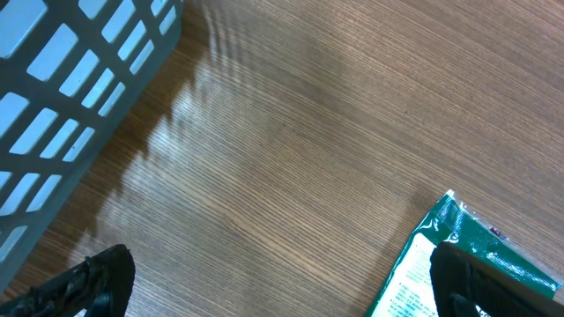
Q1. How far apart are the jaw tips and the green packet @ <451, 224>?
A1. 21.5 centimeters.

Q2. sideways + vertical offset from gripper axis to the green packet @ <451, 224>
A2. 14.9 centimeters to the right, 8.8 centimeters down.

